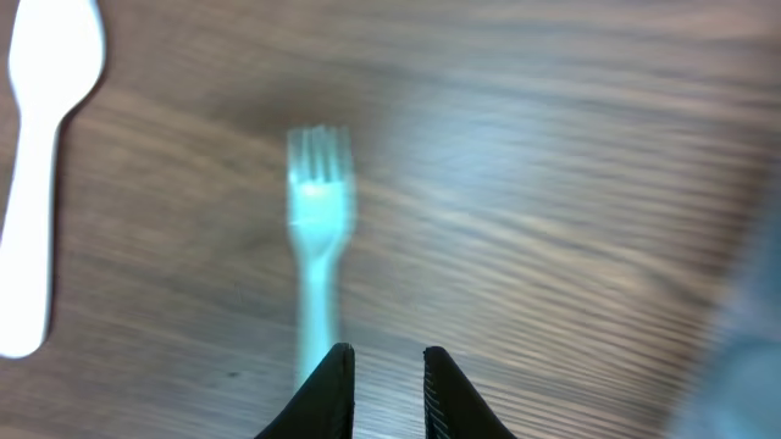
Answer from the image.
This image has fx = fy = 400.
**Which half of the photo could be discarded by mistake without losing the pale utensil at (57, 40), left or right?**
right

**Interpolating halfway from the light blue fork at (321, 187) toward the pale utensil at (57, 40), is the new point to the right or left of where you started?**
left

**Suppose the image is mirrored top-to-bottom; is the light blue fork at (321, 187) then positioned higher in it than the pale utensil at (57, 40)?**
yes

